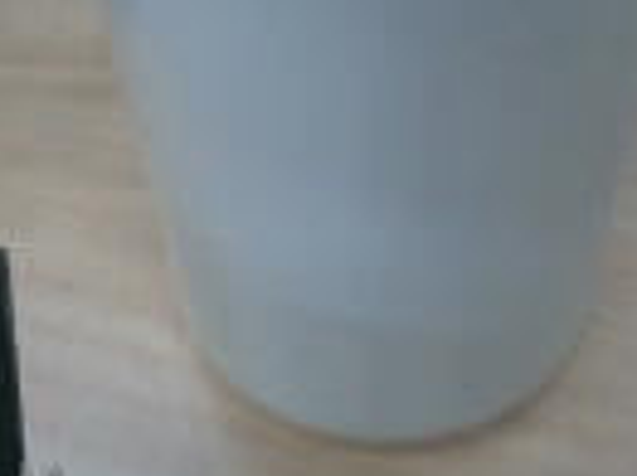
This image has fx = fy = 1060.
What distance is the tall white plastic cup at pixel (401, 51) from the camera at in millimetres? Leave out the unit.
100
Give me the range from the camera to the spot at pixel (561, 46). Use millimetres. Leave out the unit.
103
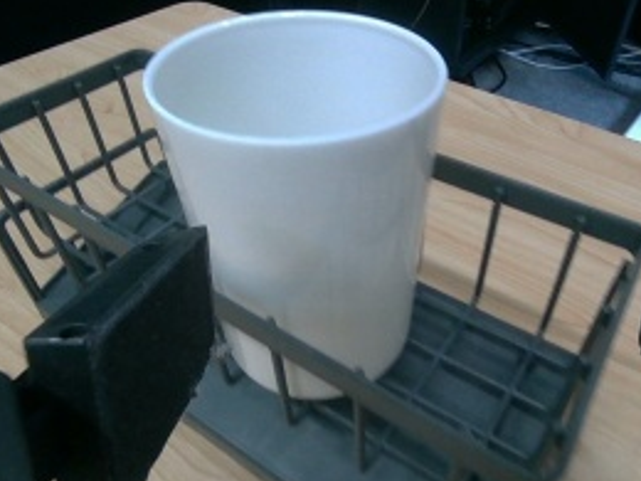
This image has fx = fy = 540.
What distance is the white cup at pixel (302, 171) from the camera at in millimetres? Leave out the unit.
111
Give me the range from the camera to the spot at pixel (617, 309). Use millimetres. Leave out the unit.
133
